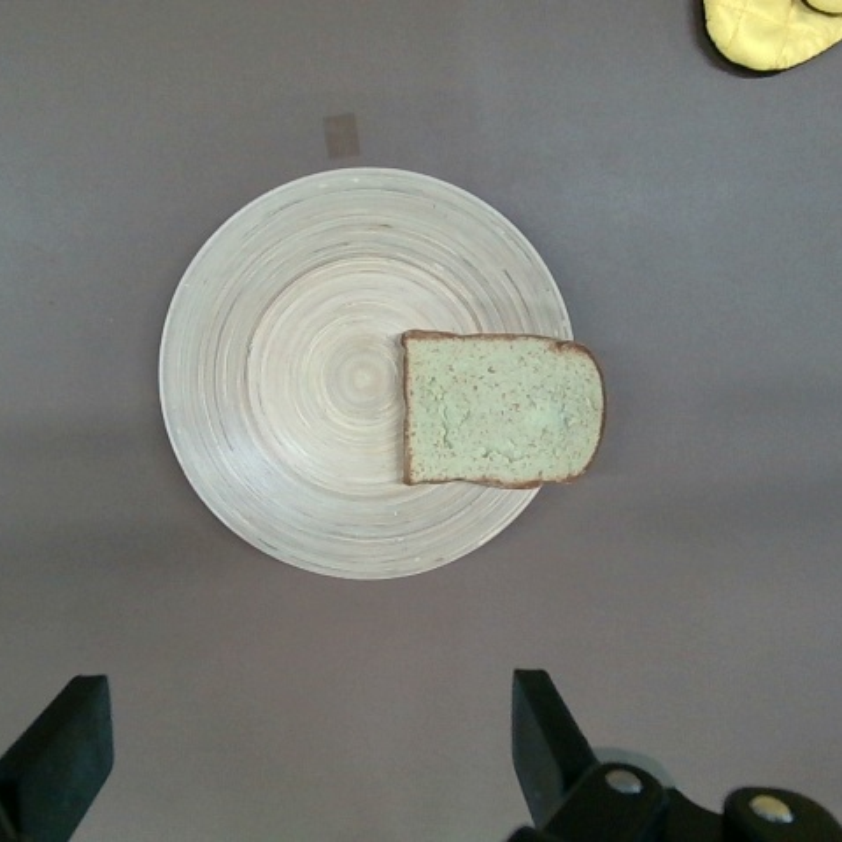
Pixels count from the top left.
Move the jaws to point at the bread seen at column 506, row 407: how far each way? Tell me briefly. 115 millimeters right and 49 millimeters up should do it.
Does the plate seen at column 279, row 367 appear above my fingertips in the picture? Yes.
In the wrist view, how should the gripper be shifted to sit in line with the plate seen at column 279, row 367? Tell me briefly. It needs 50 millimeters left and 77 millimeters up.
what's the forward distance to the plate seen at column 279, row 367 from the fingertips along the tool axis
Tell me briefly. 364 millimeters from the fingertips.
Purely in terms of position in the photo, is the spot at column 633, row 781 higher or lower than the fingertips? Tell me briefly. The spot at column 633, row 781 is lower in the photo.
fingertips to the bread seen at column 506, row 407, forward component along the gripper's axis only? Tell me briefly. Looks like 328 millimeters.
